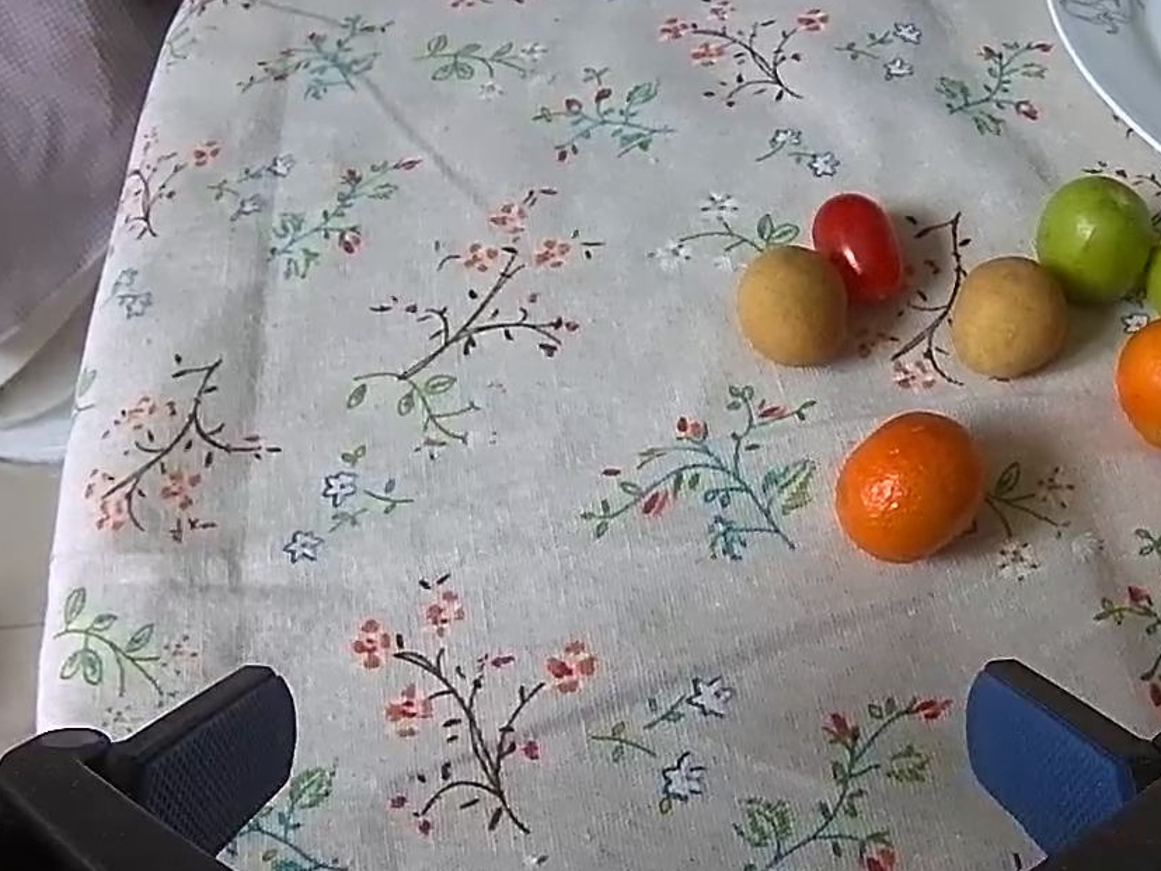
Input: What does the orange at <907, 494> measure across, in centimetres? Tell me briefly.
Output: Around 3.2cm, I'd say.
Input: camera to the red cherry tomato at <853, 227> distance pls
Answer in centimetres. Tell me briefly.
Output: 25.2cm, roughly.
Input: Which of the floral cloth at <432, 431> and the orange at <907, 494> is at the greater distance from the camera? Answer in a sentence.
Output: The floral cloth sits farther back.
